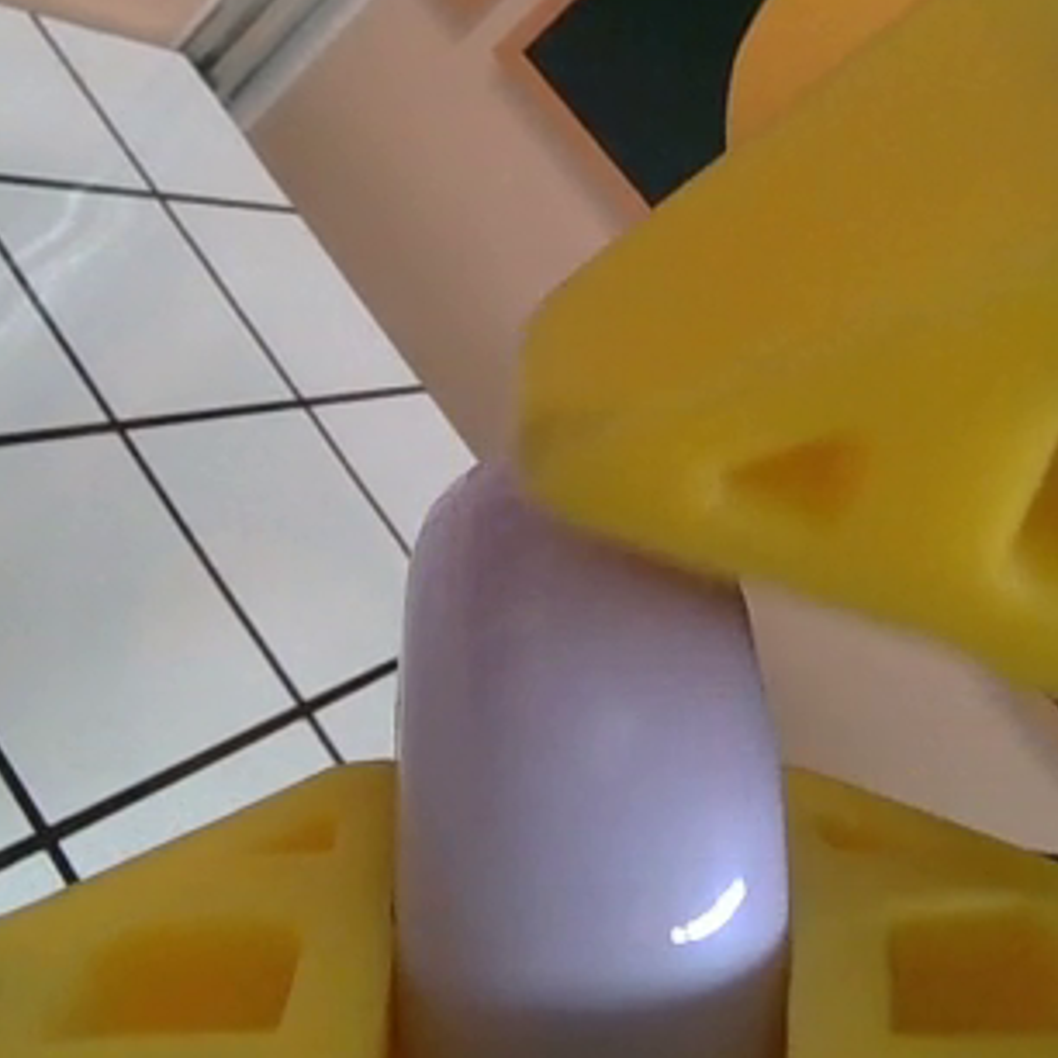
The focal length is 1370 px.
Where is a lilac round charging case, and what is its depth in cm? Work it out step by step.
Location: (586, 817)
Opposite edges: (402, 810), (783, 810)
Span in the image = 783 − 402 = 381 px
Physical span ≈ 1.9 cm
Distance = focal length × physical span / span in the image = 1370 × 1.9 / 381 = 6.8 cm
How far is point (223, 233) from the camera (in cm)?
53.6
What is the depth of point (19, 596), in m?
0.328
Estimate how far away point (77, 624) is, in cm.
33.7
